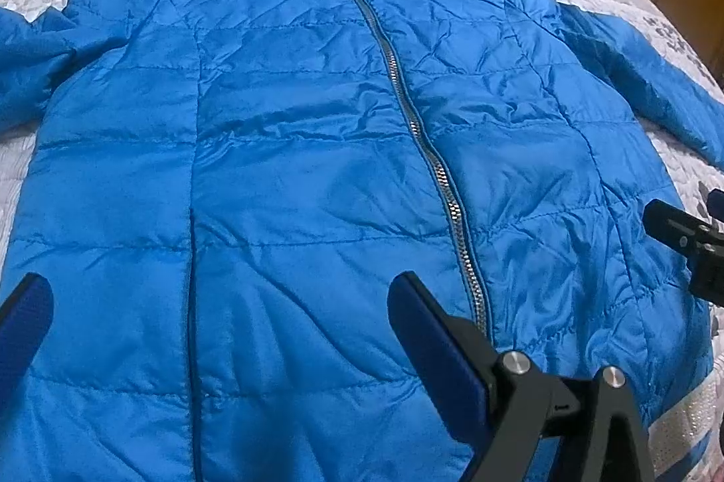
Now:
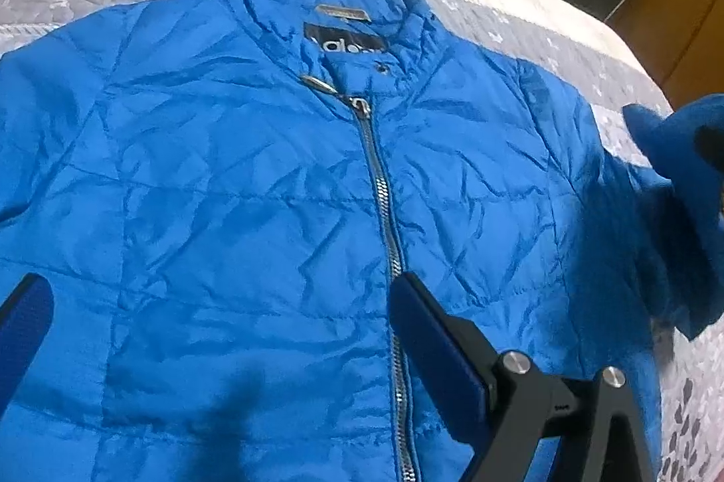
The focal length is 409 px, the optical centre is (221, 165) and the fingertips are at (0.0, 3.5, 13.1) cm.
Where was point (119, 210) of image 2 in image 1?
[192, 38]
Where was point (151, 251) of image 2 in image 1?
[217, 52]
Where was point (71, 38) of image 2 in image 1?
out of view
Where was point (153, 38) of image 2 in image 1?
out of view
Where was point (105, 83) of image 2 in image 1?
out of view
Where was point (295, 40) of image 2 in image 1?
out of view
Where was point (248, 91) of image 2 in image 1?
out of view
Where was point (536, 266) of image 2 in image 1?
[505, 57]
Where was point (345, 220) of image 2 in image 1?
[346, 28]
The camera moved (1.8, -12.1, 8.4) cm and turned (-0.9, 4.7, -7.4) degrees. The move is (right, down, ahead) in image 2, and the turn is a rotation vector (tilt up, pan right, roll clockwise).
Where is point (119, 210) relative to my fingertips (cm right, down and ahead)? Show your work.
Match in image 1: (192, 38)
Lens distortion: small
Without the rotation = (192, 38) rotated by (0.9, -4.7, 7.4) degrees = (175, 25)
Disparity in y = 25 - 210 = -185 px
Pixels from centre = 25 - 165 = -140 px
Depth = (focal length * move down - pixels from centre * move ahead) / disparity = (409 * (-12.1) - (-140) * 8.4) / (-185) = (-4948.9 - (-1176)) / (-185) = -3772.9 / (-185) = 20.4 cm
Right of the camera = (x - centre x) * depth / focal length = (119 - 221) * 20.4 / 409 = -5.1 cm
Down from the camera = (y - centre y) * depth / focal length = (210 - 165) * 20.4 / 409 = 2.2 cm
From the fingertips = (right, down, depth) - fingertips = (-5.1, 2.2, 20.4) - (0.0, 3.5, 13.1) = (-5.1, -1.3, 7.3) cm
Would closing now pinch that exact spot? no
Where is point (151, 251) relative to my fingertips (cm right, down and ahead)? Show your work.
Match in image 1: (217, 52)
Lens distortion: small
Without the rotation = (217, 52) rotated by (0.9, -4.7, 7.4) degrees = (198, 43)
Disparity in y = 43 - 251 = -208 px
Pixels from centre = 43 - 165 = -122 px
Depth = (focal length * move down - pixels from centre * move ahead) / disparity = (409 * (-12.1) - (-122) * 8.4) / (-208) = (-4948.9 - (-1024.8)) / (-208) = -3924.1 / (-208) = 18.9 cm
Right of the camera = (x - centre x) * depth / focal length = (151 - 221) * 18.9 / 409 = -3.2 cm
Down from the camera = (y - centre y) * depth / focal length = (251 - 165) * 18.9 / 409 = 4.0 cm
From the fingertips = (right, down, depth) - fingertips = (-3.2, 4.0, 18.9) - (0.0, 3.5, 13.1) = (-3.2, 0.5, 5.8) cm
Would closing now pinch that exact spot? no
